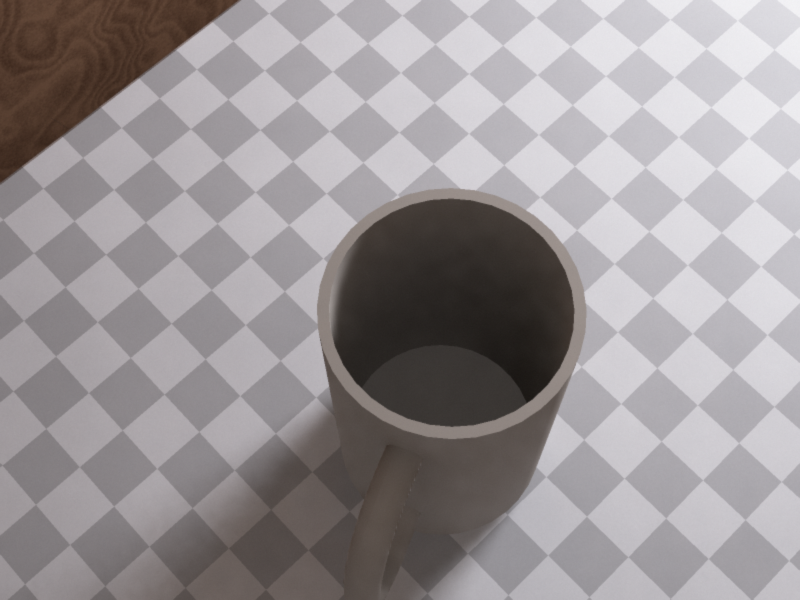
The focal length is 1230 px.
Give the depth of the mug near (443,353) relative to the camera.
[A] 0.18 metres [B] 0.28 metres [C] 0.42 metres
[C]
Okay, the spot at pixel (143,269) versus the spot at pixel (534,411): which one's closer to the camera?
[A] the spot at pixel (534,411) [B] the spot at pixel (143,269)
[A]
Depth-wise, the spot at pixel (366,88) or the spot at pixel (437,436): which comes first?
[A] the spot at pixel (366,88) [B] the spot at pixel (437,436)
[B]
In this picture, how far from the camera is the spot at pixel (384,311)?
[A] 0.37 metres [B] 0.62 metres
[A]
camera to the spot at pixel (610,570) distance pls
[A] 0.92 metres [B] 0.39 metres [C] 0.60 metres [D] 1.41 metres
[B]
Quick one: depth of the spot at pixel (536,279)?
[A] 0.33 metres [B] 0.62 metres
[A]
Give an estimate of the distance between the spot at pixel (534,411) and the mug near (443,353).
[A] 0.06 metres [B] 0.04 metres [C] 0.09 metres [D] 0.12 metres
[D]
